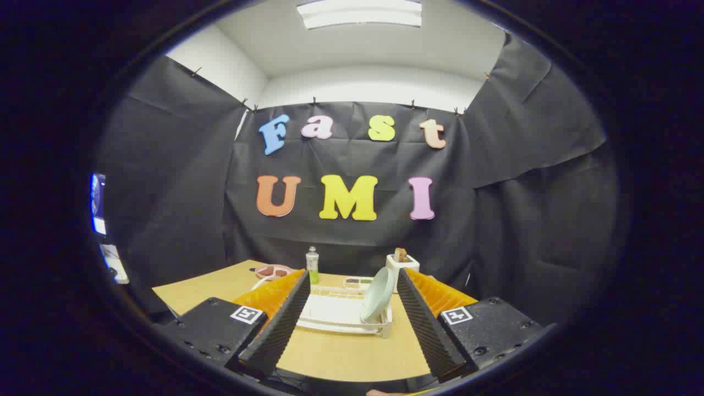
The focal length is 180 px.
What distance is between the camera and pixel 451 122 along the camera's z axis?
1.169 m

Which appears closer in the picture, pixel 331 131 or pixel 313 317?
pixel 313 317

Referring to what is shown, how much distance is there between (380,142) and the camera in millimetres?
1157

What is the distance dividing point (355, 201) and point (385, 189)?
0.209 metres

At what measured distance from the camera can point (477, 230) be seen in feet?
3.259

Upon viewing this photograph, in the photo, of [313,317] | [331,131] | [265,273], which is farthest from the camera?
[331,131]

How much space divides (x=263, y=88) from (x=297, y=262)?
2.040 m

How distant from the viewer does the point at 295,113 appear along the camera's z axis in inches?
45.65

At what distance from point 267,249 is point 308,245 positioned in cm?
29.0

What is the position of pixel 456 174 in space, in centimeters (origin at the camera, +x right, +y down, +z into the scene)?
(72.4, -24.0, 112.6)

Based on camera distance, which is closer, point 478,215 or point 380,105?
point 478,215

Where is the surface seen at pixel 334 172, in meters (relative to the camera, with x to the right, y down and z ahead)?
(-0.143, -0.219, 1.111)

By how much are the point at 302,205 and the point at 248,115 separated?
3.301 ft

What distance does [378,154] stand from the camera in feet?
3.744

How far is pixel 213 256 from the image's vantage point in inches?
30.81

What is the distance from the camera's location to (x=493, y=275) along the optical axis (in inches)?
27.58

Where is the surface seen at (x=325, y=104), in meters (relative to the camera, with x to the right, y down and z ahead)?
(-0.248, -0.899, 1.183)

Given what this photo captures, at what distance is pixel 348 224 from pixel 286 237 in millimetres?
405

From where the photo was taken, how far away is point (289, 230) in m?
1.038

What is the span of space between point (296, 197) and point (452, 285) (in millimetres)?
1308

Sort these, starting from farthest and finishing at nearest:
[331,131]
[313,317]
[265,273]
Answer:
1. [331,131]
2. [265,273]
3. [313,317]

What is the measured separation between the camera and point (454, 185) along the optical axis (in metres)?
1.117

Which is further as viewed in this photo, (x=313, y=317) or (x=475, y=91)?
(x=475, y=91)
